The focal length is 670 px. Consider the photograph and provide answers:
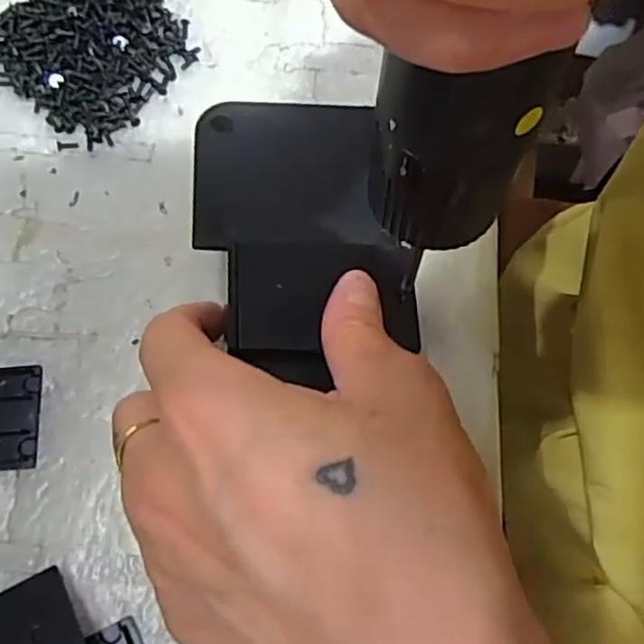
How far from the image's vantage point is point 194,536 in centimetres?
14.6

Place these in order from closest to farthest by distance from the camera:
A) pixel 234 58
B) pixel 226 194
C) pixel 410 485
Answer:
pixel 410 485
pixel 226 194
pixel 234 58

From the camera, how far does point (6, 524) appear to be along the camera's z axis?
0.705 feet

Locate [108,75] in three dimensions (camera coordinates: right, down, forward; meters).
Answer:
(-0.087, -0.100, 0.280)

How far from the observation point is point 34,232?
255mm

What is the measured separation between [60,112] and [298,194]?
0.366ft

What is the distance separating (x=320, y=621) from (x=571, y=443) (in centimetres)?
19.8

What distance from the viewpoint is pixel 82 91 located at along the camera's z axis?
10.87 inches

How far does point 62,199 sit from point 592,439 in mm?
229

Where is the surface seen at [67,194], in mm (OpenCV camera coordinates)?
(-98, -49, 263)

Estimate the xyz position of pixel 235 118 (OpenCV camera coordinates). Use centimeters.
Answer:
(-3.1, -7.2, 24.3)

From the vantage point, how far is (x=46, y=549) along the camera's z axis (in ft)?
0.69

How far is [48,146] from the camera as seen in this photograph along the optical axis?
27.2cm

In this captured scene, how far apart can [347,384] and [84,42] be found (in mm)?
205

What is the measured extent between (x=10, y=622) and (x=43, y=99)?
0.20 metres

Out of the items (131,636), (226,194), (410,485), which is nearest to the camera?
(410,485)

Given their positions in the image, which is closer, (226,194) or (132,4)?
(226,194)

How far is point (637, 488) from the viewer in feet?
0.84

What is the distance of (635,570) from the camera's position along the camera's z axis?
0.817 ft

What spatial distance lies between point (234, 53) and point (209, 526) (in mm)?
214

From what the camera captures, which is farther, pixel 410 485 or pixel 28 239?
pixel 28 239

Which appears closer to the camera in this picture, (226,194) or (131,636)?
(131,636)

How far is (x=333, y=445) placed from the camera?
0.14 m
